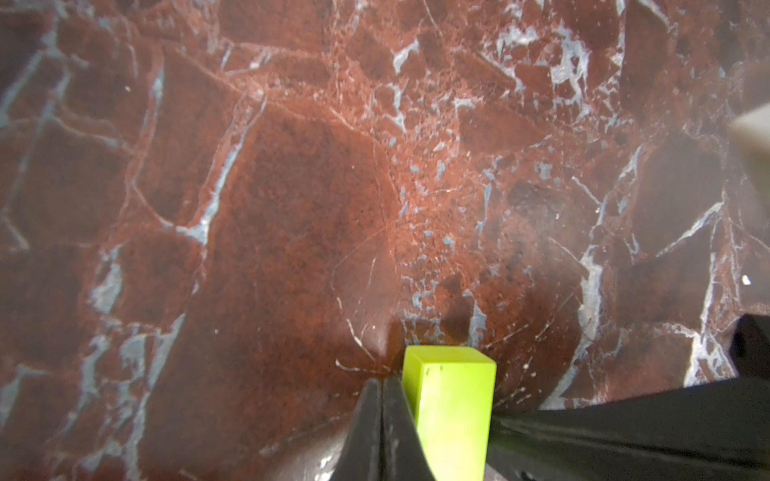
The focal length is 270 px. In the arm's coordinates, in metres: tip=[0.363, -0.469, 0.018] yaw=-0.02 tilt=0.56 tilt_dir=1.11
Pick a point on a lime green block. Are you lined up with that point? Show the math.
Lime green block: at (447, 379)
Spot straight below the gripper: (379, 385)
Gap right in the picture ≈ 0.020 m
Gap up in the picture ≈ 0.006 m
Picture right, in the arm's axes = (cos(yaw), sin(yaw)) = (cos(-0.02), sin(-0.02)) = (1.000, -0.020)
Picture up, in the arm's axes = (-sin(yaw), cos(yaw)) = (0.020, 1.000)
Move = gap right × picture right + gap up × picture up = 0.020 × (1.000, -0.020) + 0.006 × (0.020, 1.000) = (0.020, 0.006) m
New position = tip + move = (0.363, -0.469) + (0.020, 0.006) = (0.383, -0.463) m
Length of the move = √(0.020² + 0.006²) = 0.021 m
Lined up (within 0.02 m)? 0.021 ≥ 0.02, so no
